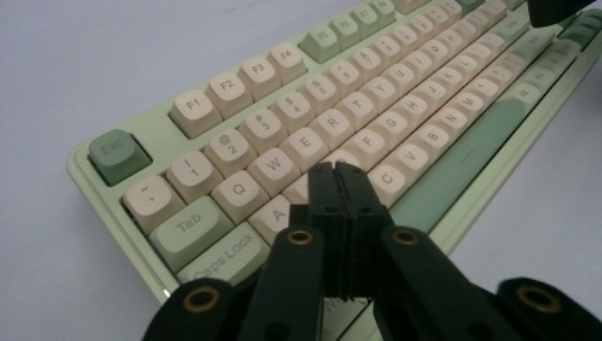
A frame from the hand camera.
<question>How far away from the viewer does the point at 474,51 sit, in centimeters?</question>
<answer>Roughly 19.5cm.</answer>
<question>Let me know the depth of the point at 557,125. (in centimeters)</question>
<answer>I'd estimate 20.5cm.</answer>
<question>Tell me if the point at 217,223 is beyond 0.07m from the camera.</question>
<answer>Yes.</answer>
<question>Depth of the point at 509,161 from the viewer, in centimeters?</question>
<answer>It's roughly 15.8cm from the lens.</answer>
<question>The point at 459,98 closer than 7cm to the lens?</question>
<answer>No.</answer>
